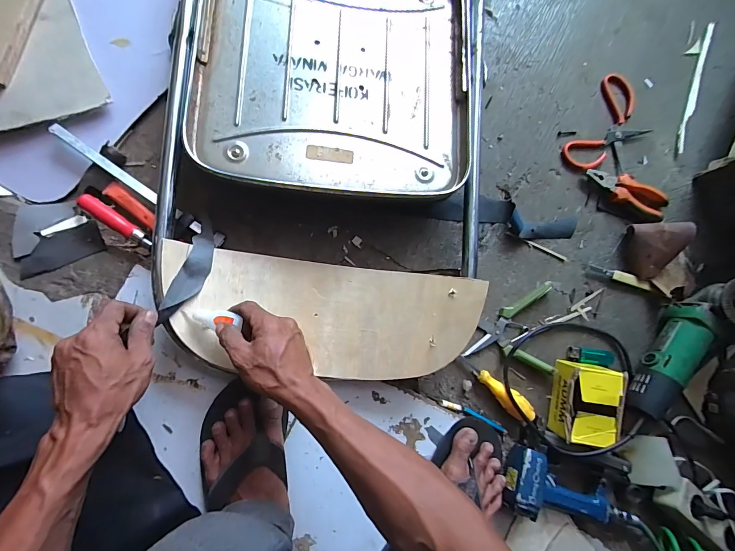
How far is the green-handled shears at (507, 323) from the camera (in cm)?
56.5
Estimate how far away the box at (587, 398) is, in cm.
55.6
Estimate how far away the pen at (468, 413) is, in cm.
55.8
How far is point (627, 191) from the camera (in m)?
0.580
